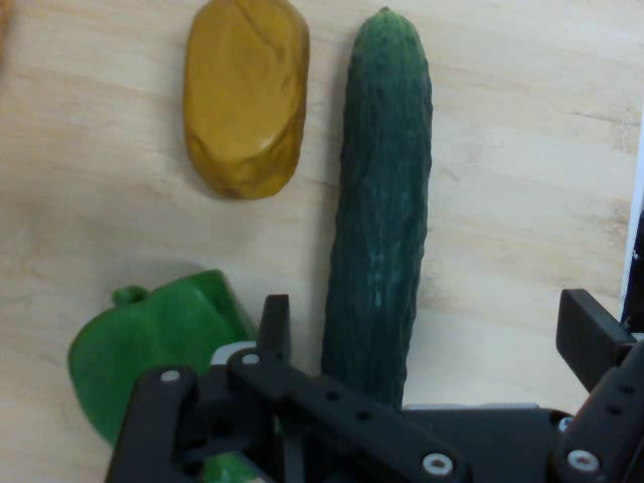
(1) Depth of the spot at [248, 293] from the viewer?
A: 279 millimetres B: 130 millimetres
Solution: A
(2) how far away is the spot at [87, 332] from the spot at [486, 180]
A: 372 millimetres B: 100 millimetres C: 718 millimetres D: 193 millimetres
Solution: D
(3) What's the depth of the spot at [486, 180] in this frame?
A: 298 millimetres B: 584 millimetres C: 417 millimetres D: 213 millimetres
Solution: A
